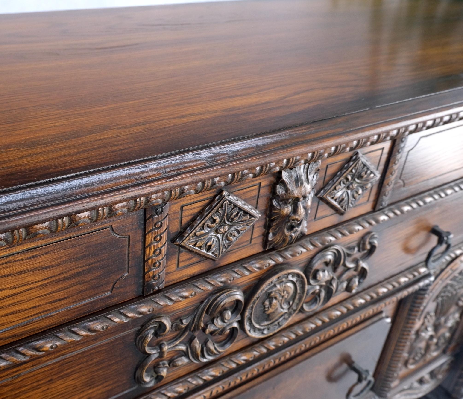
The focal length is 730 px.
How long would a straight line from the carved foliate motif @ (190,336) to the oval carved medallion @ (274,302) be? Answer in mm. Answer in JSON. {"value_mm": 124}
I need to know if the carved foliate motif @ (190,336) is closer than 2000 millimeters to the camera. Answer in JSON. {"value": true}
Tell me which of the oval carved medallion and the square carved rosette @ (218,226) sits nearer to the lens. Answer in JSON. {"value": "square carved rosette"}
If I'm looking through this camera, how far away is the carved bearded mask @ (291,205)? Answer in mm. Answer in JSON. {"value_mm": 862}
Measure how much further back point (279,81) is relative to point (110,190). Answer in mm. Answer in JSON. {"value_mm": 233}
What margin of depth does point (261,71) have over point (149,185)? Answer in mm. Answer in JSON. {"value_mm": 247}
I'm wondering how far the square carved rosette @ (218,226) is from the carved bearded mask @ (291,205). Answer in mm. Answer in JSON. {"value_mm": 106}
